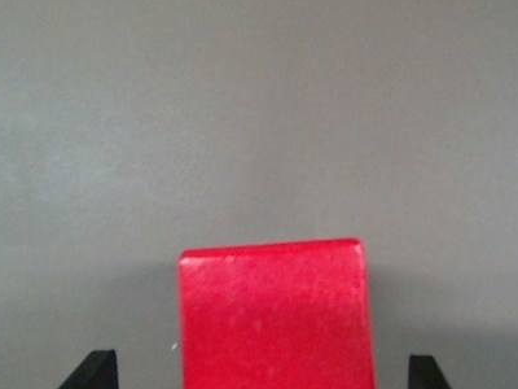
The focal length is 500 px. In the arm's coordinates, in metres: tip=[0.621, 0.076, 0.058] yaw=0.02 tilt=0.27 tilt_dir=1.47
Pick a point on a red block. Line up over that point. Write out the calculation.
Red block: pixel (276, 339)
Where the gripper would land: (268, 367)
Error right in the picture ≈ 0.003 m
Error up in the picture ≈ 0.014 m
Picture right, in the arm's axes = (cos(yaw), sin(yaw)) = (cos(0.02), sin(0.02)) = (1.000, 0.020)
Picture up, in the arm's axes = (-sin(yaw), cos(yaw)) = (-0.020, 1.000)
Move = error right · picture right + error up · picture up = 0.003 · (1.000, 0.020) + 0.014 · (-0.020, 1.000) = (0.003, 0.014) m
New position = tip + move = (0.621, 0.076) + (0.003, 0.014) = (0.624, 0.090) m
Length of the move = √(0.003² + 0.014²) = 0.014 m
Lined up before moving (within 0.02 m)? 0.014 < 0.02, so yes
